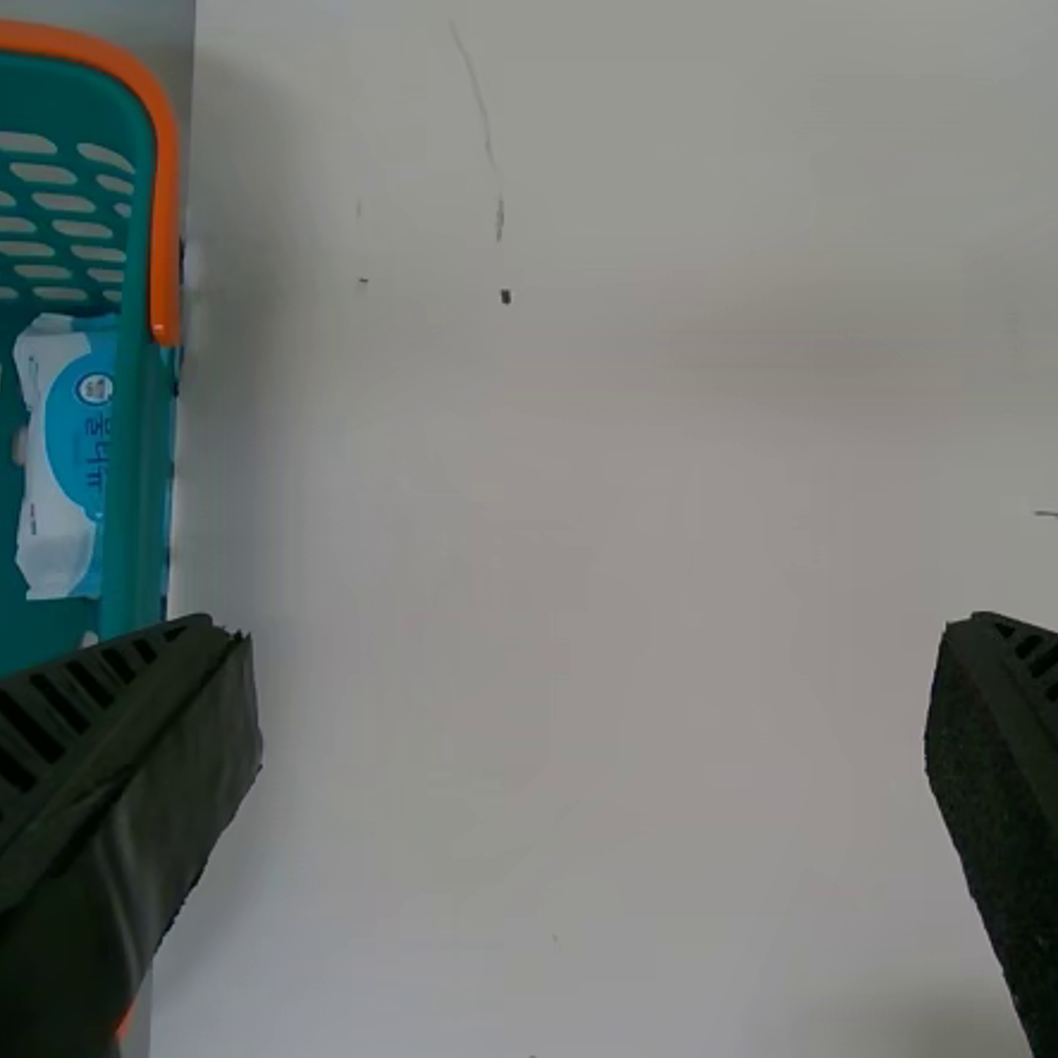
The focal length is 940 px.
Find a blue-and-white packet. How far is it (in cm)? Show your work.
Position in the image: (65, 357)
Edge pixels: (65, 316), (65, 595)
Apparent size = 595 − 316 = 279 px
Physical size ≈ 14.2 cm
Depth = focal length × physical size ÷ apparent size = 940 × 14.2 ÷ 279 = 47.8 cm
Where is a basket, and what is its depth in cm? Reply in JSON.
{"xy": [32, 132], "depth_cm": 36.8}
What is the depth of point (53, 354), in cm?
45.1
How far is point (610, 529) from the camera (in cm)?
37.9
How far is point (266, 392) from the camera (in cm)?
37.1
